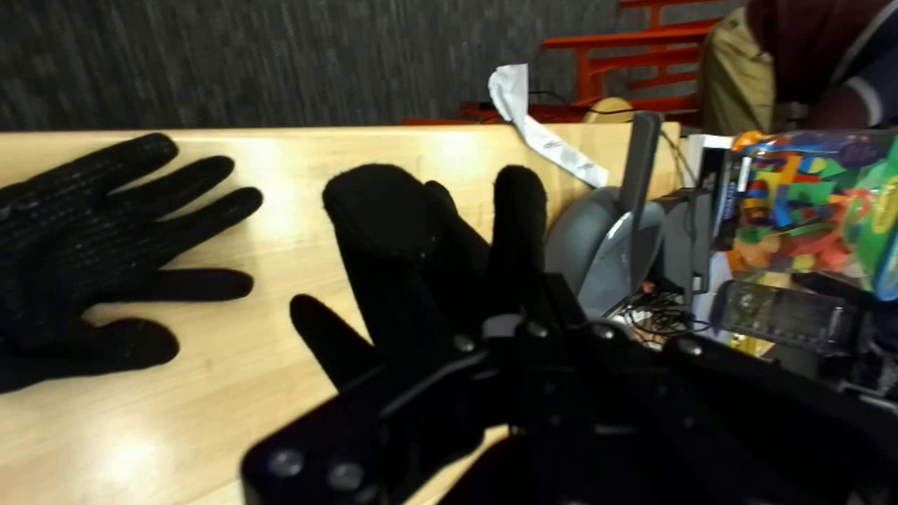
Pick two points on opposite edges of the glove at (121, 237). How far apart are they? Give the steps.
Real size ≈ 13.0 cm
Endpoints: (106, 148), (143, 367)
Size in the image = √((143 - 106)² + (367 - 148)²) = 222 px
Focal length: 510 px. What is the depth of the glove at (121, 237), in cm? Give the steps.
Distance from the camera = focal length × real size / size in the image = 510 × 13.0 / 222 = 29.9 cm
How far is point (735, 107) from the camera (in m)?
1.24
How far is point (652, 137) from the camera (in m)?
0.54
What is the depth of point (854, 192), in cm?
76.8
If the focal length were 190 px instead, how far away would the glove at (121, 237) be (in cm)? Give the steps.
Distance from the camera = focal length × real size / size in the image = 190 × 13.0 / 222 = 11.1 cm
